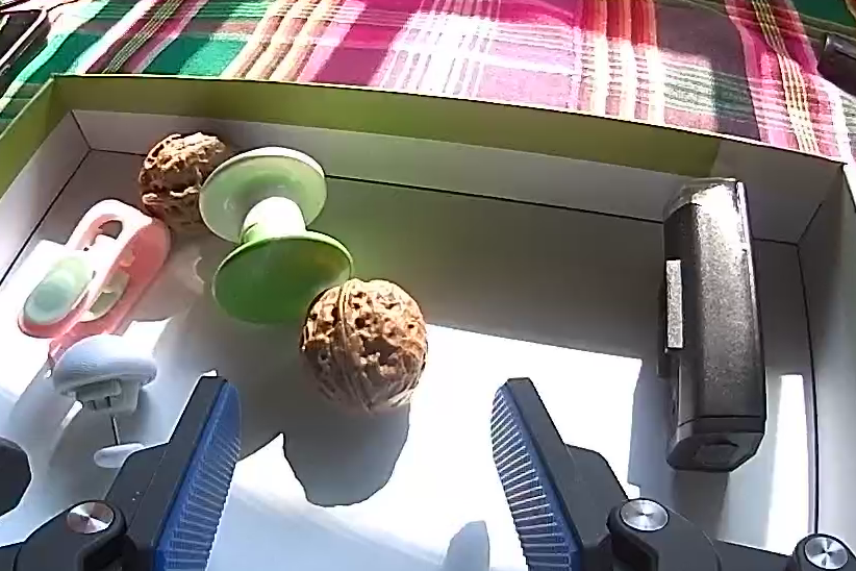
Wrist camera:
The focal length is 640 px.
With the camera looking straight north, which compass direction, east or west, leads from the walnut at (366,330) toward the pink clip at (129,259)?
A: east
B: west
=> B
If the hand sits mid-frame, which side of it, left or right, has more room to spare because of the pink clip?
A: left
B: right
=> B
